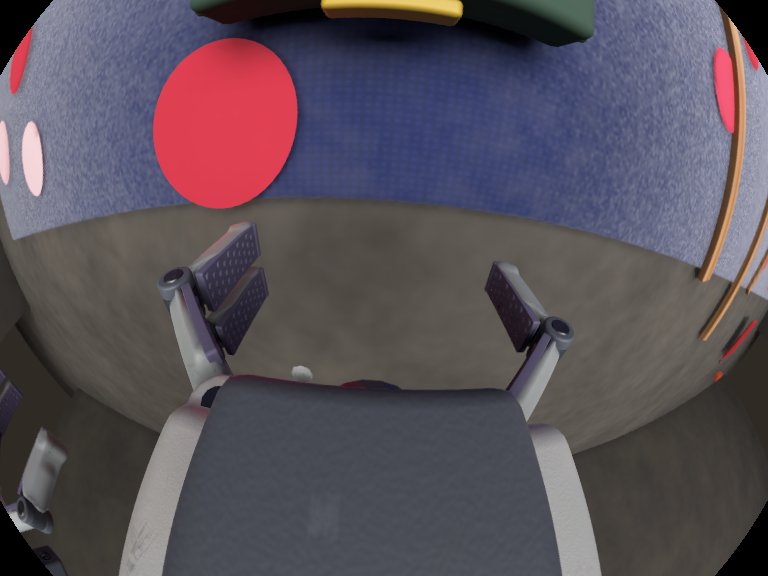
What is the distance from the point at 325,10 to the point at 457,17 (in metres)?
0.075

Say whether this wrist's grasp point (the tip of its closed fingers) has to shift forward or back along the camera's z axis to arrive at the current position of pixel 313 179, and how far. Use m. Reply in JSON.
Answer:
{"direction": "forward", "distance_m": 0.073}

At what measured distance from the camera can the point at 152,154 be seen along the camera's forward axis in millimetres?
173

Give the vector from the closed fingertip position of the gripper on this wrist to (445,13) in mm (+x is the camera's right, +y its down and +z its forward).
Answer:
(38, -141, -46)

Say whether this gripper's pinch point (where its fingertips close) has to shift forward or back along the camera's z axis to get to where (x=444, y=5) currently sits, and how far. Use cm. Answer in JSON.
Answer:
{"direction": "back", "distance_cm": 5.0}

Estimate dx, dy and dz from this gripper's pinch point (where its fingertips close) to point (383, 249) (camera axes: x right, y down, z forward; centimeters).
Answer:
(0.4, -2.7, 12.6)

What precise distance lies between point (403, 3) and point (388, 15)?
0.63 inches

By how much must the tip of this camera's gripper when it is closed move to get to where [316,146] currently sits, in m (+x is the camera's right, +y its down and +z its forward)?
(-0.051, -0.104, 0.057)

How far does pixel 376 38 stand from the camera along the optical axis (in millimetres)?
136

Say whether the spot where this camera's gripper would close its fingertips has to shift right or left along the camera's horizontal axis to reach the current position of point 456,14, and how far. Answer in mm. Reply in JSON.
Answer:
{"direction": "right", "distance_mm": 44}

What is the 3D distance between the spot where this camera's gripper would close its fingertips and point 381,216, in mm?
120

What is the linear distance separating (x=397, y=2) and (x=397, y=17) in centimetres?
1.7

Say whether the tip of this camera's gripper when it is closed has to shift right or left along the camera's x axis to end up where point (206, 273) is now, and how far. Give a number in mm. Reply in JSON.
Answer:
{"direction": "left", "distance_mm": 60}

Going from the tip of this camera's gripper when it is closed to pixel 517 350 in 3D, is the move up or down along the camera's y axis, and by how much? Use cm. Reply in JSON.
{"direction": "down", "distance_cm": 3.7}

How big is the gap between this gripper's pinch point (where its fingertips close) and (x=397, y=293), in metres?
0.160

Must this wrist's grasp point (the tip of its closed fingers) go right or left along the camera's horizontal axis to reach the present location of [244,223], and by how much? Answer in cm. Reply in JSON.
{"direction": "left", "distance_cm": 6.3}

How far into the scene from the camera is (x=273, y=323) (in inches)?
12.56

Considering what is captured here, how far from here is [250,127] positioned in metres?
0.171

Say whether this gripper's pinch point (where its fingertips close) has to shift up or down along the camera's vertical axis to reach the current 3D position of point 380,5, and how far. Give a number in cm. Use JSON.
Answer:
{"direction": "up", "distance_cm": 14.3}

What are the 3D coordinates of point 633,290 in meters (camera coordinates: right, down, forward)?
(0.395, 0.004, 0.287)
